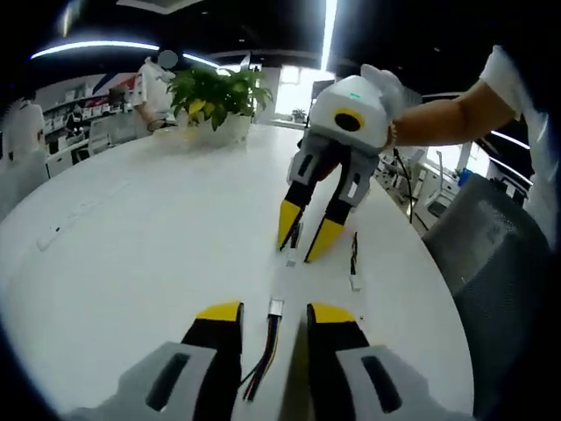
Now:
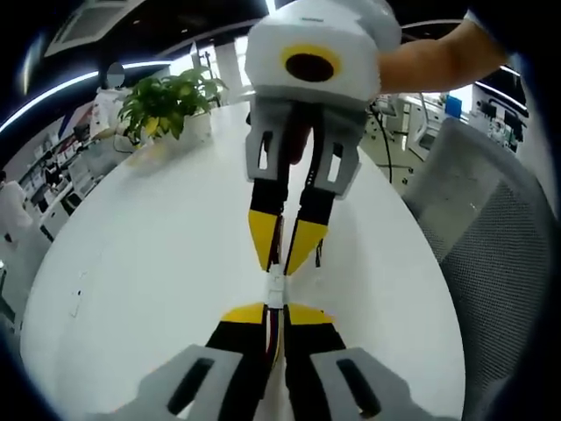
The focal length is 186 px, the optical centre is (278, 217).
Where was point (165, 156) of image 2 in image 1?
[194, 143]
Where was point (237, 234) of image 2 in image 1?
[268, 228]
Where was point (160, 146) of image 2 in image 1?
[193, 132]
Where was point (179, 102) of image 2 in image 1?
[228, 96]
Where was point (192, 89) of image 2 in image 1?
[245, 88]
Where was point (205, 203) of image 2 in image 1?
[234, 192]
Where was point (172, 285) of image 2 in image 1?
[178, 257]
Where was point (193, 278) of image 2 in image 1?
[208, 256]
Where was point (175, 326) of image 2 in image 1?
[169, 305]
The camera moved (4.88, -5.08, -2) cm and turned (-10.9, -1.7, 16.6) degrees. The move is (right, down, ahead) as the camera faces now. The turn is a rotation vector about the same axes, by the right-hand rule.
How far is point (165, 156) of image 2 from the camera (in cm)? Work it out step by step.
Same point in image 1: (194, 143)
Lens distortion: too large to triangulate
Depth ≈ 52.9 cm
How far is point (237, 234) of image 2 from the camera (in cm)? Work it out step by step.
Same point in image 1: (268, 228)
Lens distortion: small
With the camera's turn undone = (268, 228) rotated by (10.9, 1.7, -16.6) degrees = (272, 195)
Disparity in y = 195 − 234 = -39 px
Pixels from centre = 195 − 217 = -22 px
Depth = (focal length × move down − pixels from centre × move ahead) / disparity = (186 × (-5.08) − (-22) × (-2)) / (-39) = (-944.88 − 44) / (-39) = -988.88 / (-39) = 25.4 cm
